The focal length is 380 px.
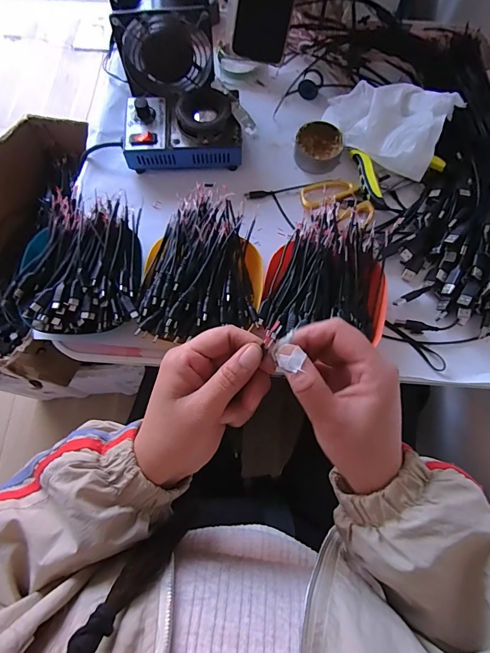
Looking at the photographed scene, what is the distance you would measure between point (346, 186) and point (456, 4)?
58.1cm

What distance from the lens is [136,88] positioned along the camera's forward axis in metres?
0.534

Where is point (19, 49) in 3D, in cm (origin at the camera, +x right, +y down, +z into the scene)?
(-75.1, -92.2, 129.6)

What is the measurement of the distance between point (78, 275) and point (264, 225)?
233mm

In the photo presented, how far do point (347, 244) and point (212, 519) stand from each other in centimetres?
32.4

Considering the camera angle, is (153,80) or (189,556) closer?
(189,556)

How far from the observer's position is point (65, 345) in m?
0.443

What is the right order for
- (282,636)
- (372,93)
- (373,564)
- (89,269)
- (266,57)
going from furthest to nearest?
(266,57), (372,93), (89,269), (373,564), (282,636)

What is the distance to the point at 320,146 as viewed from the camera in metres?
0.526

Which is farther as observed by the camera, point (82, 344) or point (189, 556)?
point (82, 344)

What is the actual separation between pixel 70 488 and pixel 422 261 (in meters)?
0.435

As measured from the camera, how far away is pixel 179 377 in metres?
0.263

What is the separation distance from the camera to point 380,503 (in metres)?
0.252

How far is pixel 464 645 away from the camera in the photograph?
24.8cm

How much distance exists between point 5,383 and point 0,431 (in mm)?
240

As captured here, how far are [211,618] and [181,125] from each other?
509mm

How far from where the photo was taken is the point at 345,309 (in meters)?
0.417

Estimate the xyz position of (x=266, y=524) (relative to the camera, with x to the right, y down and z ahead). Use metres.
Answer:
(0.022, 0.204, 0.389)

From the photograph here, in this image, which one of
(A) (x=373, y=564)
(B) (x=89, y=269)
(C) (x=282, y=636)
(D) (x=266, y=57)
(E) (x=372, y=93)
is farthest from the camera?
(D) (x=266, y=57)

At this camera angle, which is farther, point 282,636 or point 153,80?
point 153,80

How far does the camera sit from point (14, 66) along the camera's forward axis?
1264mm

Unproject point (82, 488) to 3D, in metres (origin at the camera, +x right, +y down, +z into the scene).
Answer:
(-0.108, 0.108, 0.252)

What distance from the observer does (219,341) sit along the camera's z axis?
0.272 metres
